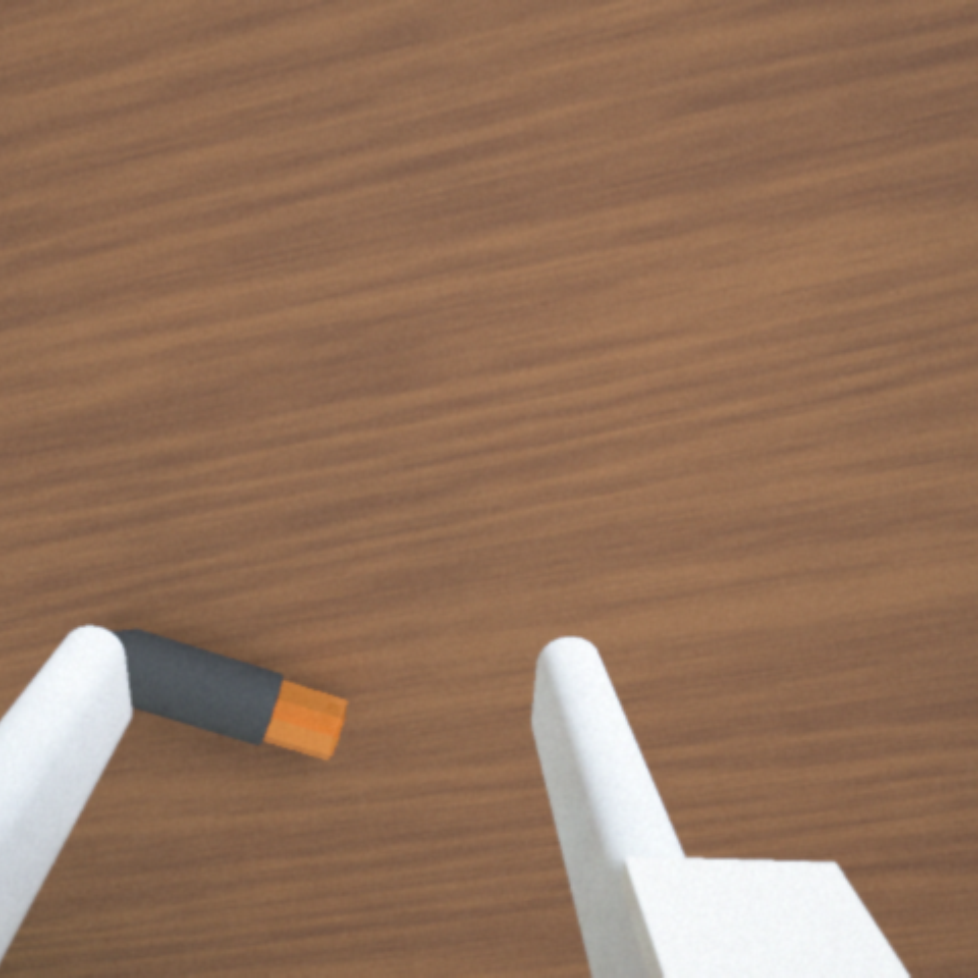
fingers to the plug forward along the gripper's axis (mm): 35
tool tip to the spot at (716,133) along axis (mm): 44
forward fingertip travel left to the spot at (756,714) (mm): 47
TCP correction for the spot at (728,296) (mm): right 68 and up 52
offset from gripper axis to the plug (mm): left 25 and down 28
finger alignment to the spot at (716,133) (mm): right 62 and up 78
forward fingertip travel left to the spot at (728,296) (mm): 45
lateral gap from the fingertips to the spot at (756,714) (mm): right 89
